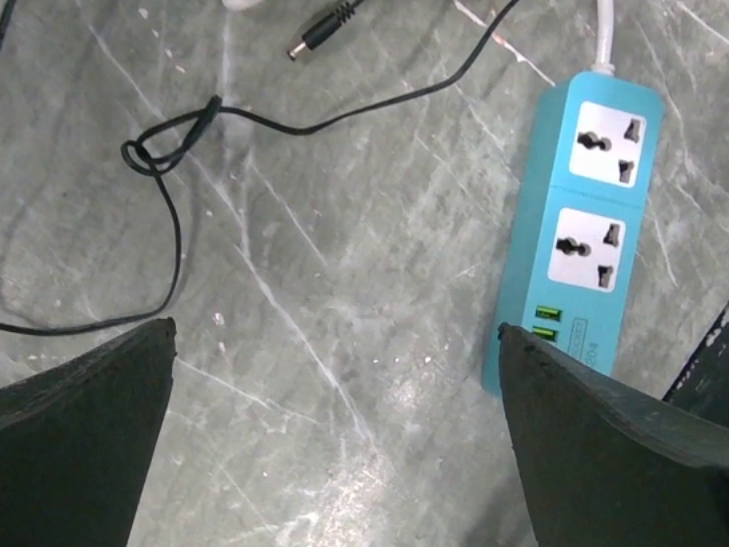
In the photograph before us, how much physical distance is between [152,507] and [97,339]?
8.2 cm

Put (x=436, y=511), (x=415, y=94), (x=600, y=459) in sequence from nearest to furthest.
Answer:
(x=600, y=459), (x=415, y=94), (x=436, y=511)

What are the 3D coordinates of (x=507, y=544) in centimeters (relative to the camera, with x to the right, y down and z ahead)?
(7.3, 13.9, 29.5)

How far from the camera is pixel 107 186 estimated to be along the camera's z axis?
0.850 feet

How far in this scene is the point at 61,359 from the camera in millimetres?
258

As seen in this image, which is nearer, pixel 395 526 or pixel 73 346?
pixel 73 346

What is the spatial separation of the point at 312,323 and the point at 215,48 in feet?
0.447

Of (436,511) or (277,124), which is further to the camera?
(436,511)

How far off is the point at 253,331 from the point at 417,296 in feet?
0.265

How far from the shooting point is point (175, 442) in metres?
0.267

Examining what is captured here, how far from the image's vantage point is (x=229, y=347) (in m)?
0.270

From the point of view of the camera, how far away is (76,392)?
9.7cm

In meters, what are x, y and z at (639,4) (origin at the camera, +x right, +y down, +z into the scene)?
(0.143, -0.140, 0.297)

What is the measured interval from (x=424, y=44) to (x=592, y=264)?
132 mm

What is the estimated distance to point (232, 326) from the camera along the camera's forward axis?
0.270 m

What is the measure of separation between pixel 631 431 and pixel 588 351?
0.197m

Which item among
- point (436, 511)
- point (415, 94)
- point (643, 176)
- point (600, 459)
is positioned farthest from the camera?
point (436, 511)

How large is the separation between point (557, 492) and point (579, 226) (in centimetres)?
18.1

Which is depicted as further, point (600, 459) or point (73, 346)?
point (73, 346)

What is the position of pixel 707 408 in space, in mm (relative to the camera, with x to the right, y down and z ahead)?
(183, 72, 309)

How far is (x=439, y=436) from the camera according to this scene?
28.7 centimetres

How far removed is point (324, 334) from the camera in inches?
10.89

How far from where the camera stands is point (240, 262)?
26.9 cm
